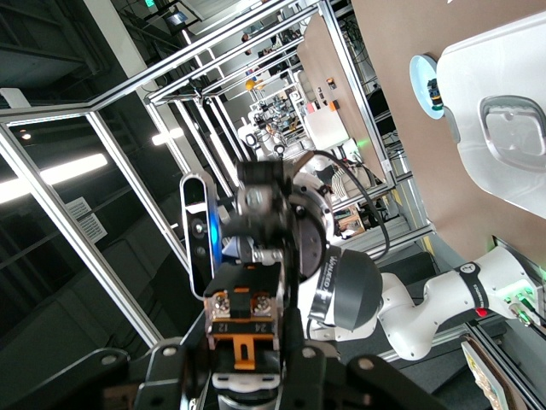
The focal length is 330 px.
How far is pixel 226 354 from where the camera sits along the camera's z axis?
13.3 centimetres

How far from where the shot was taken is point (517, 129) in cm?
39.1

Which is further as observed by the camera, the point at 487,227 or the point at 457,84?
the point at 487,227

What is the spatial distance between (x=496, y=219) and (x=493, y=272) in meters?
0.14

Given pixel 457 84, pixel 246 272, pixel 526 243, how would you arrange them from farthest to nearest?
1. pixel 526 243
2. pixel 457 84
3. pixel 246 272

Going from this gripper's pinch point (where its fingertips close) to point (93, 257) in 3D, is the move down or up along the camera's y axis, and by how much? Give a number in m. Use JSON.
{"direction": "down", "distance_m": 0.106}

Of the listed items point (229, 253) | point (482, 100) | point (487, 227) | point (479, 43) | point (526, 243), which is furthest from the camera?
point (487, 227)

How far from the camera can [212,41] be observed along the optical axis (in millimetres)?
1371

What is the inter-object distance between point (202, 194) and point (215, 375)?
0.15 m

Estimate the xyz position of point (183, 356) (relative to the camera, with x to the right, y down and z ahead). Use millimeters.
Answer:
(-31, 52, 113)

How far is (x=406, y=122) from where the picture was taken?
1.26m

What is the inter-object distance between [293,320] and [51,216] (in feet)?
3.67

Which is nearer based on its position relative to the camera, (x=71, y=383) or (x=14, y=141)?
(x=71, y=383)

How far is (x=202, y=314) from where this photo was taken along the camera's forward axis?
0.14 metres

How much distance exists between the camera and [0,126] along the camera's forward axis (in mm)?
950

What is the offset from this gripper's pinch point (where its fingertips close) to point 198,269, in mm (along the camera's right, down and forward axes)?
(-49, -11, 91)

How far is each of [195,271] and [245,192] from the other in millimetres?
72

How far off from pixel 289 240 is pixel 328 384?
0.16 metres

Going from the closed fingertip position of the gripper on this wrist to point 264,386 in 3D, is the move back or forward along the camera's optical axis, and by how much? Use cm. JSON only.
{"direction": "back", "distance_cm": 3.5}

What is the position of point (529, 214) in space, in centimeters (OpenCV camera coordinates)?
(56.5, 1.9, 72.6)

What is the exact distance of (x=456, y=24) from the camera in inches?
26.60

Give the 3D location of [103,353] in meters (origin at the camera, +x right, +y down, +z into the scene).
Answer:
(-0.060, 0.051, 0.114)

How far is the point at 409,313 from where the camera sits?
0.89 metres

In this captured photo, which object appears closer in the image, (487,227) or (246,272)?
(246,272)

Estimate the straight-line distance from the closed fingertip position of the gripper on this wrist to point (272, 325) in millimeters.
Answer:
37

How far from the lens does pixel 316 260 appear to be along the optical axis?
314 mm

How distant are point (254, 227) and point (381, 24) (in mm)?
1072
